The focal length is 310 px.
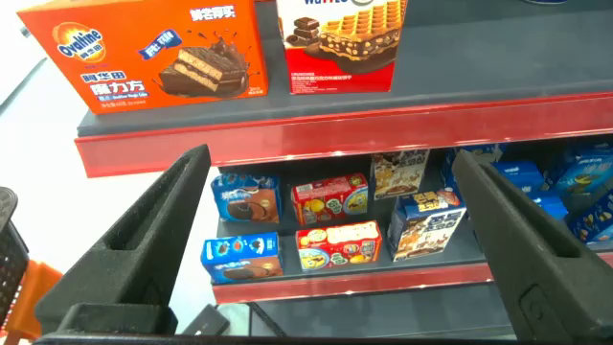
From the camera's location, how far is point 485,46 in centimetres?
32.9

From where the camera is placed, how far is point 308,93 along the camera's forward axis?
0.273m

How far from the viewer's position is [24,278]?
1.032 feet

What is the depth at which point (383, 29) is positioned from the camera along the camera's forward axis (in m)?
0.235

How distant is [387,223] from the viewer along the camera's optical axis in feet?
1.898

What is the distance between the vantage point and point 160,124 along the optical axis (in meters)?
0.252

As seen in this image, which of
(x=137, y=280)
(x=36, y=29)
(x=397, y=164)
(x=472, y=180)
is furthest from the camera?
(x=397, y=164)

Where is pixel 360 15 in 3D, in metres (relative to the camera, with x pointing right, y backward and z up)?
(0.040, -0.226, 0.116)

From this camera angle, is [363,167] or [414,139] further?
[363,167]

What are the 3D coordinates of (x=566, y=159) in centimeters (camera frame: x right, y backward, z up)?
(45.8, -54.3, 2.8)

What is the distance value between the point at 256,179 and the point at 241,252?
4.82 inches

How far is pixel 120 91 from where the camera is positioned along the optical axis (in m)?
0.254

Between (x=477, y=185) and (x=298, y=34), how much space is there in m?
0.181

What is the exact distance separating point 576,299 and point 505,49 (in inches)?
13.37

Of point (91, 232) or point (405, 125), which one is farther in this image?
point (91, 232)

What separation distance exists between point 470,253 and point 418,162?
0.202m

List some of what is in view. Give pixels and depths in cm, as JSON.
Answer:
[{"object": "orange box", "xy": [153, 53], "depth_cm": 23.3}]

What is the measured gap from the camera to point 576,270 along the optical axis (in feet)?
0.240
